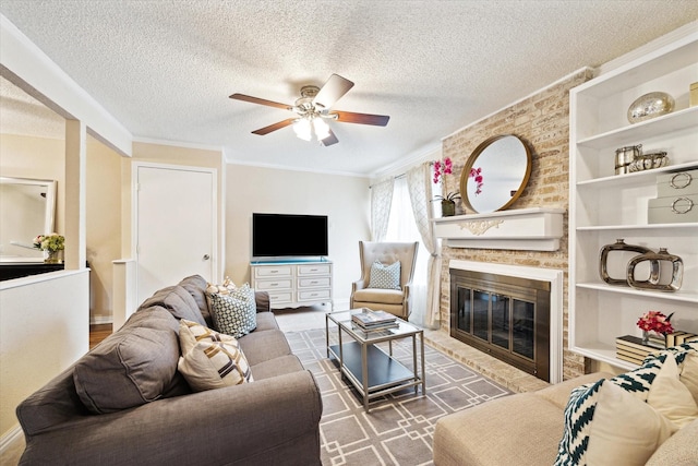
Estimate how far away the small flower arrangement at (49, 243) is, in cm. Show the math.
Edge pixels: (33, 242), (64, 242)
True size: about 37.6 cm
Size in the image = 64 - 33 = 31 px
Focal length: about 290 px
Depth = focal length * true size / size in the image = 290 * 37.6 / 31 = 351.7 cm
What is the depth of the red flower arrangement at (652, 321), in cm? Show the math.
Edge pixels: (636, 324), (673, 328)
True size: about 22.0 cm
Size in the image = sqrt((673 - 636)^2 + (328 - 324)^2) = 37 px
Depth = focal length * true size / size in the image = 290 * 22.0 / 37 = 172.4 cm
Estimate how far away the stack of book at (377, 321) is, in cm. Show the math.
Edge pixels: (351, 319), (397, 319)
True size: about 37.2 cm
Size in the image = 397 - 351 = 46 px
Depth = focal length * true size / size in the image = 290 * 37.2 / 46 = 234.5 cm
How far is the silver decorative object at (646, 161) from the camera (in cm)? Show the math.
Edge pixels: (628, 166), (668, 159)
True size: about 25.2 cm
Size in the image = sqrt((668 - 628)^2 + (166 - 159)^2) = 41 px
Depth = focal length * true size / size in the image = 290 * 25.2 / 41 = 178.2 cm
